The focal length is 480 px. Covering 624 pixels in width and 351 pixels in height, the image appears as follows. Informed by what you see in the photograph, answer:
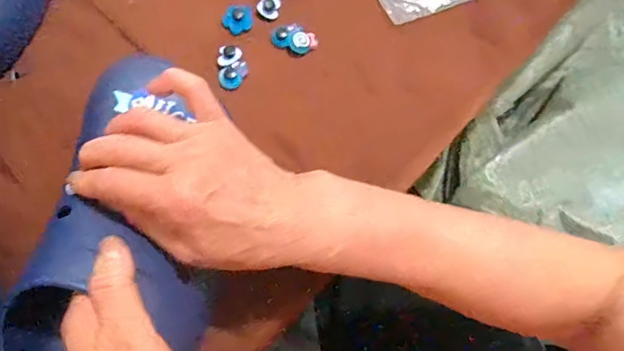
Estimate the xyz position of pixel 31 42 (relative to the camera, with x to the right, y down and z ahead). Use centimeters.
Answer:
(-23.6, -11.3, 37.8)

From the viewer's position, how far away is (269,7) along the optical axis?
0.41 metres

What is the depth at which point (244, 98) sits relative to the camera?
1.278 ft

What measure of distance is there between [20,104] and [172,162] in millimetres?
212

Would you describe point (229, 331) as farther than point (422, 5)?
No

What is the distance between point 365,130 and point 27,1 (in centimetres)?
29.4

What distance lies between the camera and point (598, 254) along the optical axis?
0.31 m

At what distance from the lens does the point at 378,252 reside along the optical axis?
27.9 cm

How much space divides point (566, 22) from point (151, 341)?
0.76 m

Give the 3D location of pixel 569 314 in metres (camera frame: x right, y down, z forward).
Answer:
(0.144, 0.080, 0.298)

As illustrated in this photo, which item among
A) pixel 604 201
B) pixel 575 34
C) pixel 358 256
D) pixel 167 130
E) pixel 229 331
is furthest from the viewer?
pixel 575 34

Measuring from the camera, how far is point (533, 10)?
1.458 ft

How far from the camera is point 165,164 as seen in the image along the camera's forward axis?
0.24m

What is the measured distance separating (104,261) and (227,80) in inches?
7.82

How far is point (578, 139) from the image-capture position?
0.71 meters

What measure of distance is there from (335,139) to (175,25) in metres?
0.17

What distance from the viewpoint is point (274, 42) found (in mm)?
403

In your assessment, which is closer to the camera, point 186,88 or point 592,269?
point 186,88

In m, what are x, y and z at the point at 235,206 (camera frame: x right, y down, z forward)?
(-0.040, 0.016, 0.246)

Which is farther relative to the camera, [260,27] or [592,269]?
[260,27]

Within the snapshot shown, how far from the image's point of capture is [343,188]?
27.9 centimetres

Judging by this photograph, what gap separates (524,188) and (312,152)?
407mm

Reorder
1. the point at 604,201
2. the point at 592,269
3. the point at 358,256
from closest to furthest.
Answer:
1. the point at 358,256
2. the point at 592,269
3. the point at 604,201
